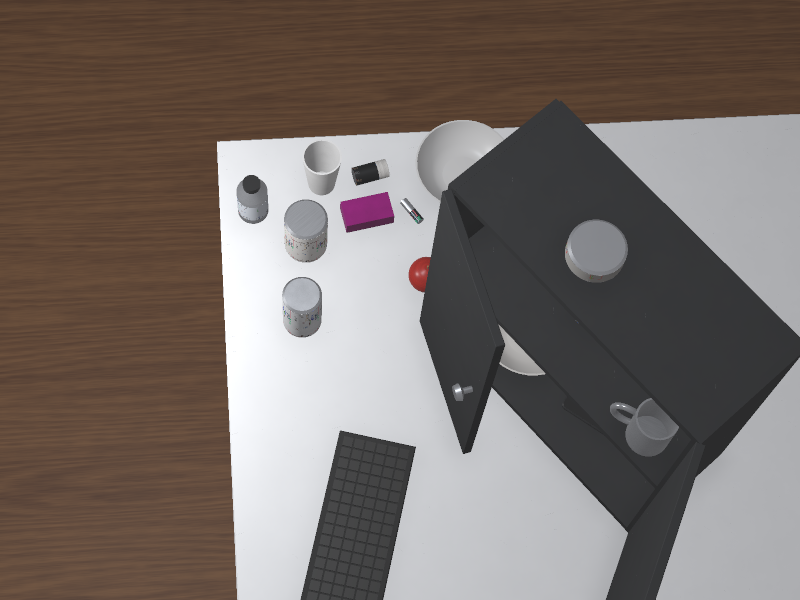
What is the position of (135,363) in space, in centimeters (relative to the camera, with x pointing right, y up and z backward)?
(-58.5, -14.0, -380.1)

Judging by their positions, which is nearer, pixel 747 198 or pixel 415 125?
pixel 747 198

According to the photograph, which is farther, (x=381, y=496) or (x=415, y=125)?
(x=415, y=125)

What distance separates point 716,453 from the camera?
2.780 metres

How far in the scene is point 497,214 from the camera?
2.447m

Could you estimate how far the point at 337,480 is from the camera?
2829 mm

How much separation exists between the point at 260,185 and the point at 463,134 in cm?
38.9

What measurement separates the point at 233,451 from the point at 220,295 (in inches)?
41.51

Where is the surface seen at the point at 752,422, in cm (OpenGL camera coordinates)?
(59.9, -20.8, -292.1)

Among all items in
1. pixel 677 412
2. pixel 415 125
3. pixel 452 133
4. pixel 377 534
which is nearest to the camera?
pixel 677 412

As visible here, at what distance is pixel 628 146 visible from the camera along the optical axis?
3098 mm

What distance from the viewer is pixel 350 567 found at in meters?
2.778

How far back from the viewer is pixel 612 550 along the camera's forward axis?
2.828 m

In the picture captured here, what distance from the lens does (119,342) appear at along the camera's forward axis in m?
3.816

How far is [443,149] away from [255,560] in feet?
2.646

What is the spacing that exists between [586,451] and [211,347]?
120.9 centimetres

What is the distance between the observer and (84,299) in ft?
12.628
